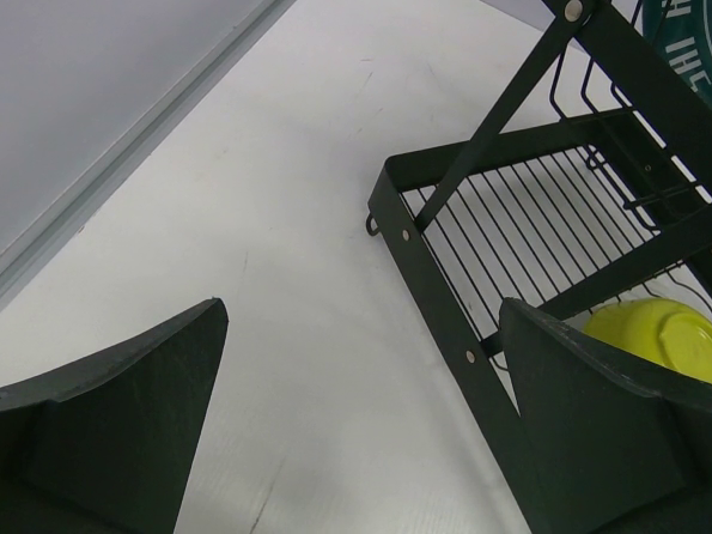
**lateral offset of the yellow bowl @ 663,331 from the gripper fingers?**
I'd say 21.2 centimetres to the right.

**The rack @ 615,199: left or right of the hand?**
From what I can see, right.

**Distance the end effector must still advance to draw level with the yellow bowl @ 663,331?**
8.5 centimetres more.

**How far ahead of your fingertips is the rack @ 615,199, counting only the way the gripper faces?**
Still 27.4 centimetres.

